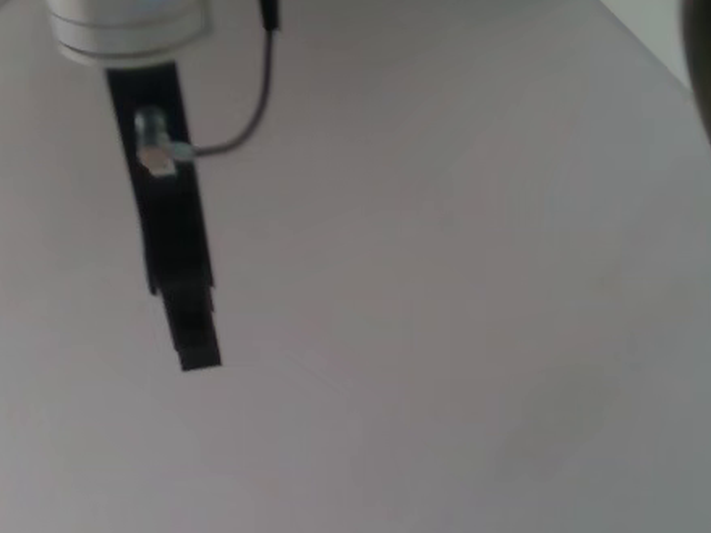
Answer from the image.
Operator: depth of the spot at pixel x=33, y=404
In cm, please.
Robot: 66.2
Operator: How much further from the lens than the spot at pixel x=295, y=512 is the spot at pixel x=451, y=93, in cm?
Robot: 11.8
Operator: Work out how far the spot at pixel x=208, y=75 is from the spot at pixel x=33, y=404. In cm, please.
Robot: 27.8
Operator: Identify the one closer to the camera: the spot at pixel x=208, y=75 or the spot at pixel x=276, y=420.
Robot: spot at pixel x=276, y=420
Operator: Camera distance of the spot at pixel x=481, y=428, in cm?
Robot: 57.5
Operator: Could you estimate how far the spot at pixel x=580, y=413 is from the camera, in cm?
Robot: 56.5
